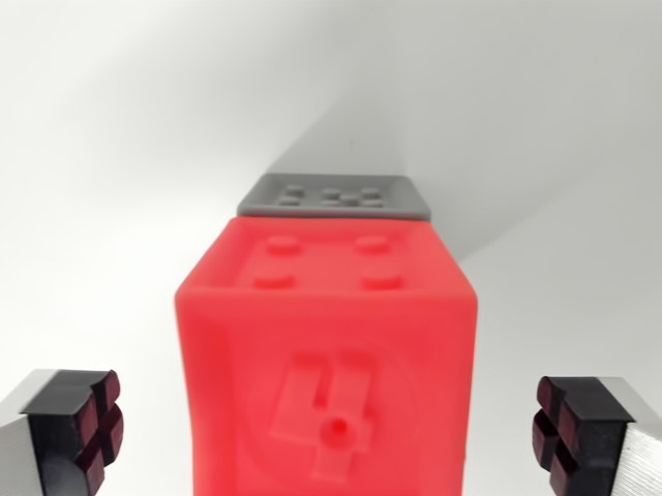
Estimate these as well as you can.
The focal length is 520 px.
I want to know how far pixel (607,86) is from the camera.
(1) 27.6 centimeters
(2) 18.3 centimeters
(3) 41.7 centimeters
(2)
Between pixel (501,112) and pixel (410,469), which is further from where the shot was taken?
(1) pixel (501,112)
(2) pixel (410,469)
(1)
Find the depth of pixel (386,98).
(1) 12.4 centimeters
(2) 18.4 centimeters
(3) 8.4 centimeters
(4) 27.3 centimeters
(2)
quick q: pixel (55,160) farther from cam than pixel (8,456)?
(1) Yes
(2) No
(1)
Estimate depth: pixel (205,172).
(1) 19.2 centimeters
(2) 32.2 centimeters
(1)
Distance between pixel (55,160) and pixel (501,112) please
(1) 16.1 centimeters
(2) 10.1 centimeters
(1)
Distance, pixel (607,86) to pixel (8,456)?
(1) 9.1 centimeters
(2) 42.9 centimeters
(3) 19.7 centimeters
(3)
